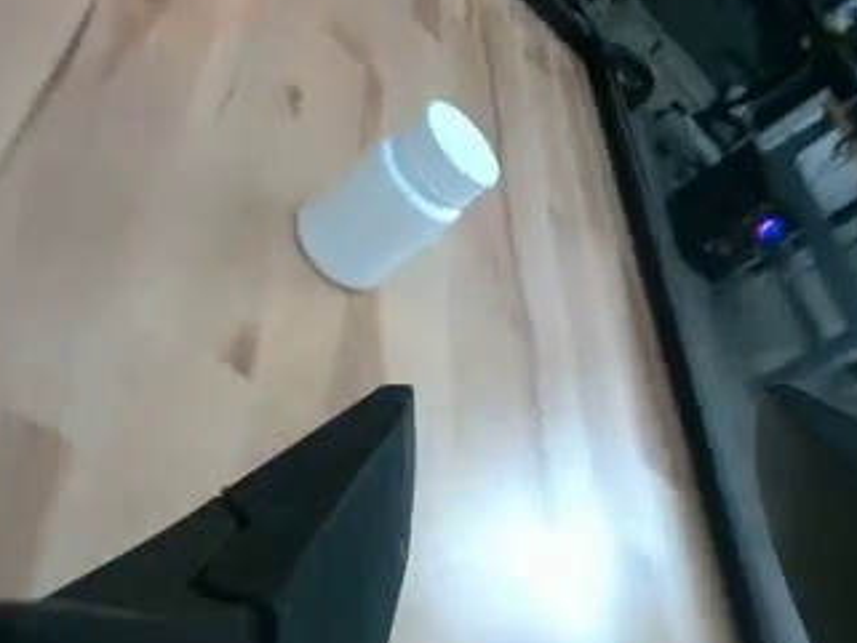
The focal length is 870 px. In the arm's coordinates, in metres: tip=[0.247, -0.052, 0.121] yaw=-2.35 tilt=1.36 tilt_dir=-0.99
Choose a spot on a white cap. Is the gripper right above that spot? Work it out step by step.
White cap: pixel (441, 153)
Where the gripper would land: below the picture
Error right in the picture: about 0.015 m
Error up in the picture: about 0.182 m
Picture right, in the arm's axes = (cos(yaw), sin(yaw)) = (cos(-2.35), sin(-2.35)) = (-0.703, -0.711)
Picture up, in the arm's axes = (-sin(yaw), cos(yaw)) = (0.711, -0.703)
Move = error right * picture right + error up * picture up = 0.015 * (-0.703, -0.711) + 0.182 * (0.711, -0.703) = (0.119, -0.139) m
Goal = tip + move = (0.247, -0.052) + (0.119, -0.139) = (0.366, -0.191) m
Distance to move = sqrt(0.119^2 + (-0.139)^2) = 0.183 m
Lined up (within 0.02 m)? 0.183 >= 0.02, so no
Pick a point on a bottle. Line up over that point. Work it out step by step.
Bottle: pixel (388, 209)
Where the gripper would land: below the picture
Error right in the picture: about 0.017 m
Error up in the picture: about 0.182 m
Picture right, in the arm's axes = (cos(yaw), sin(yaw)) = (cos(-2.35), sin(-2.35)) = (-0.703, -0.711)
Picture up, in the arm's axes = (-sin(yaw), cos(yaw)) = (0.711, -0.703)
Move = error right * picture right + error up * picture up = 0.017 * (-0.703, -0.711) + 0.182 * (0.711, -0.703) = (0.117, -0.140) m
Goal = tip + move = (0.247, -0.052) + (0.117, -0.140) = (0.364, -0.192) m
Distance to move = sqrt(0.117^2 + (-0.140)^2) = 0.182 m
Lined up to begin with (within 0.02 m)? 0.182 >= 0.02, so no
